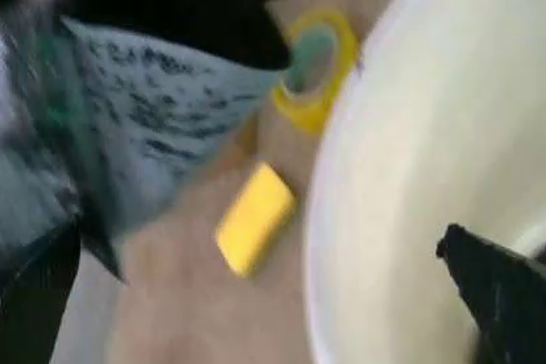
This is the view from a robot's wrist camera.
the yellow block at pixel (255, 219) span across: 7 cm.
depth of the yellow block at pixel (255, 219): 57 cm.
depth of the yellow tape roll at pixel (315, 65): 58 cm.
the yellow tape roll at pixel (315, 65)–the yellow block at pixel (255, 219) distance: 18 cm.
